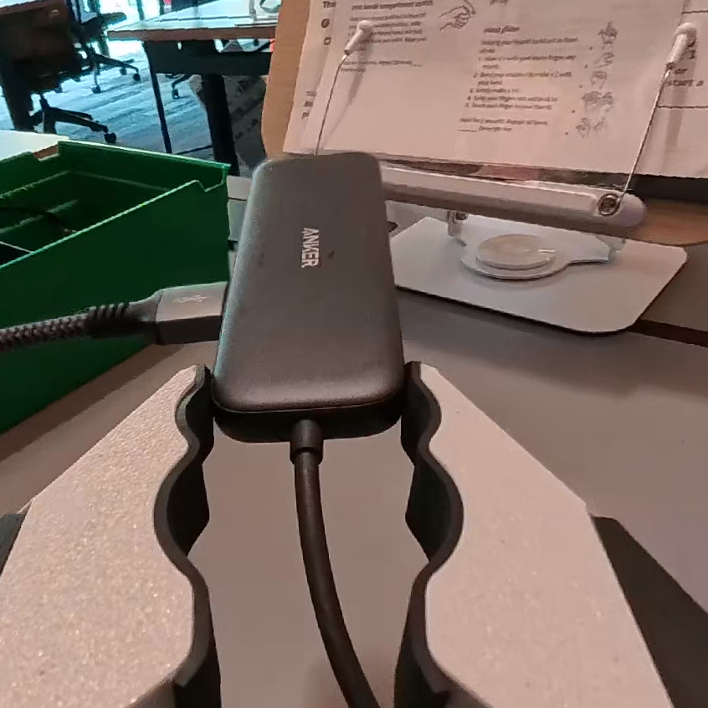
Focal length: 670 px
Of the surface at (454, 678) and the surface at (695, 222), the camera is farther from the surface at (695, 222).
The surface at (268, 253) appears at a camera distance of 6.9 inches.
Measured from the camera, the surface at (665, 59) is 15.2 inches away.
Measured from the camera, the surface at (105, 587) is 3.0 inches away.
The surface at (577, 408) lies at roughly 15.8 inches from the camera.
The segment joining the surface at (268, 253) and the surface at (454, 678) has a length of 5.0 inches.
